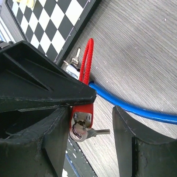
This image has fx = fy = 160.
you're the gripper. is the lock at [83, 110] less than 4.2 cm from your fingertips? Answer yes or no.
Yes
